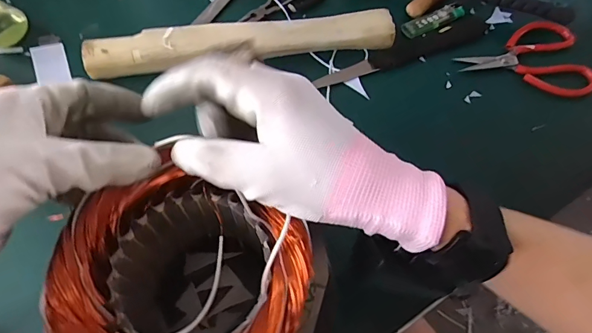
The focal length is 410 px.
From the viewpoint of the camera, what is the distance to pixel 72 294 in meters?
0.200

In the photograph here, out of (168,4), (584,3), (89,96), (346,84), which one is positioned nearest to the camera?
(89,96)

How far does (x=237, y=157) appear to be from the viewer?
0.204 meters

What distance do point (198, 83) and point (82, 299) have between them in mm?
119

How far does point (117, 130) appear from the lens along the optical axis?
0.801 feet

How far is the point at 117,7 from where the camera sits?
48.9 centimetres

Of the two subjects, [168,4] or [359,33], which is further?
[168,4]

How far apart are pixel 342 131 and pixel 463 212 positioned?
7.7 centimetres

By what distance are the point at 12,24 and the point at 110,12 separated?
10.0cm

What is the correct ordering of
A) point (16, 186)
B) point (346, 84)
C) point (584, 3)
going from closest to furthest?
point (16, 186)
point (346, 84)
point (584, 3)

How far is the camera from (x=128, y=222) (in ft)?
0.797

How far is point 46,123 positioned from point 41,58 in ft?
0.955

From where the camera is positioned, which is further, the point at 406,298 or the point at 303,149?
the point at 406,298

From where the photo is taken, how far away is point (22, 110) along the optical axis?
0.656 feet

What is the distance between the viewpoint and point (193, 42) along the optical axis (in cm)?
42.0

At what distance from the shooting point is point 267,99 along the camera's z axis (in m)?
0.199

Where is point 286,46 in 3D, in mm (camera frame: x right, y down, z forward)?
(-10, -131, 432)

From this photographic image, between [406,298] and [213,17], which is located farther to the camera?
[213,17]

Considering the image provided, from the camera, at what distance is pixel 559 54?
0.488 m

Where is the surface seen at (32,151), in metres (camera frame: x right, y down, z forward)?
(-0.116, -0.007, 0.182)

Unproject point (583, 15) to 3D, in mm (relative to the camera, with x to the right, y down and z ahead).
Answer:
(428, -225, 576)

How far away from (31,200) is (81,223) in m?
0.034

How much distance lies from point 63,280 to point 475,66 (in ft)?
1.450
